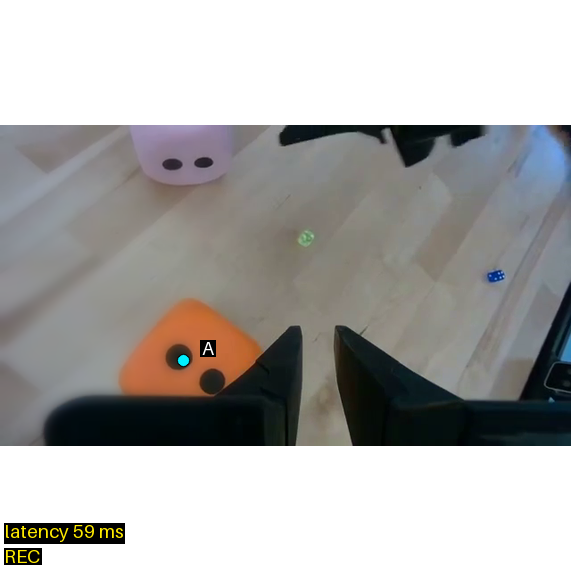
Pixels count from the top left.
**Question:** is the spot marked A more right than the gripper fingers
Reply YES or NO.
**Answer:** NO.

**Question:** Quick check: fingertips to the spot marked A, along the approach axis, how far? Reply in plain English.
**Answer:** Close to 0.070 meters.

